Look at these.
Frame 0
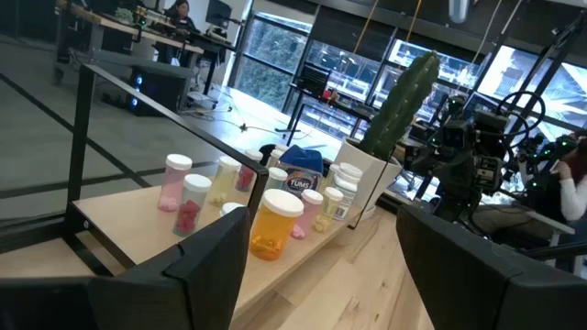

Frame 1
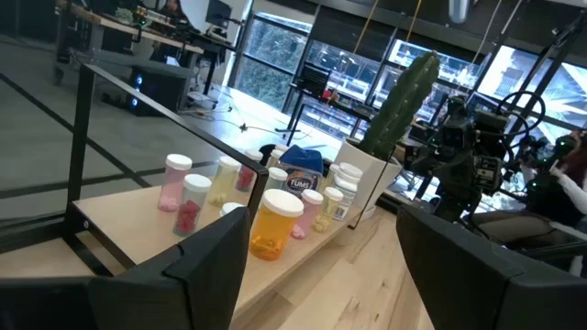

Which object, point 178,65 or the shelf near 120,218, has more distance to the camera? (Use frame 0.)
point 178,65

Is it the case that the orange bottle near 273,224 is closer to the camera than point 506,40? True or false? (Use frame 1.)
true

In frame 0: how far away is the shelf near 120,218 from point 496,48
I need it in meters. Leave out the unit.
4.92

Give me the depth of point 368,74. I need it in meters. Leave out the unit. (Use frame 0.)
4.54

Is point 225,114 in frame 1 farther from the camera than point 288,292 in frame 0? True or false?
true

